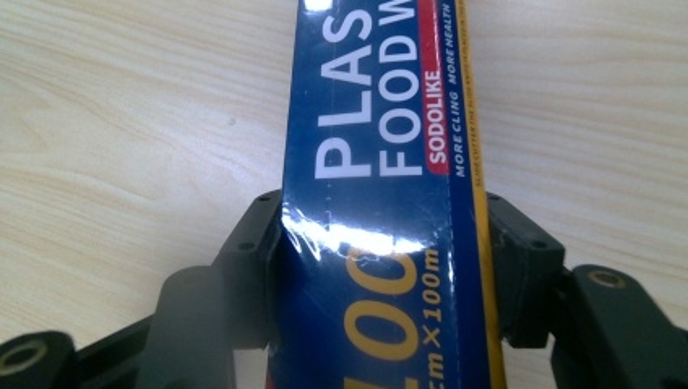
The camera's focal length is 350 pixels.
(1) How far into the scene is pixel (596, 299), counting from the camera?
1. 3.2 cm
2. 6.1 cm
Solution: 2.
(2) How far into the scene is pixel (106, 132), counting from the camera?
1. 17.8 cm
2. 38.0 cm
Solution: 1.
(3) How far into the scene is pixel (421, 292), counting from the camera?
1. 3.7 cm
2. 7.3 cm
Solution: 2.
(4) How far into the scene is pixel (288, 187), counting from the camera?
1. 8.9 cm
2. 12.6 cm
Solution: 1.
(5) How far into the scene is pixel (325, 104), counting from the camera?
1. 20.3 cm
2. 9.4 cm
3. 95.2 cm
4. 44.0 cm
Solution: 2.
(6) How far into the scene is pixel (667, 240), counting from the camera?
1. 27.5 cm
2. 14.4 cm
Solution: 2.
